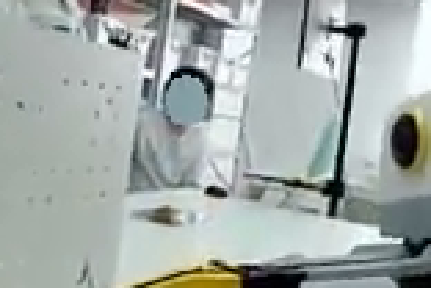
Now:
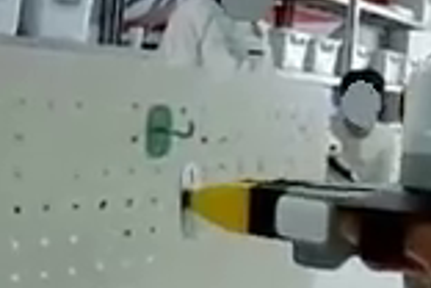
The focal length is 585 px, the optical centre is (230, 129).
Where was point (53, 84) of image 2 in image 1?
out of view
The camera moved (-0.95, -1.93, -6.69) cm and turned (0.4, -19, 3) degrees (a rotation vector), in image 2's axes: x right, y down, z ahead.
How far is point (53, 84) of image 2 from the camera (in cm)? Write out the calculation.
Match in image 1: out of view, so can't triangulate
Depth: about 41.4 cm
